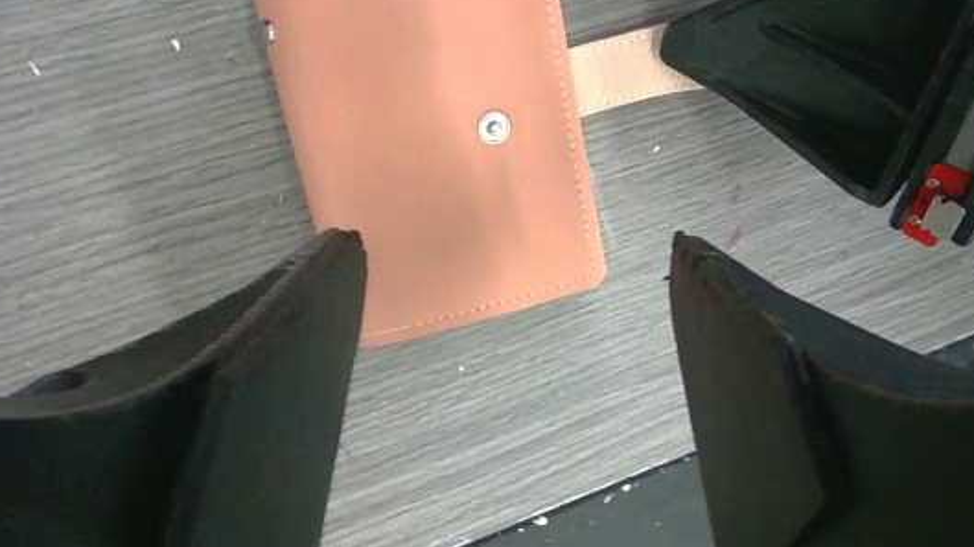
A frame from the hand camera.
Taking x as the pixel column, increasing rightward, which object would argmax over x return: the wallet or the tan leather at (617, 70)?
the tan leather
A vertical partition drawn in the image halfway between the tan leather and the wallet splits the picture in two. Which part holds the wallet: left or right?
left
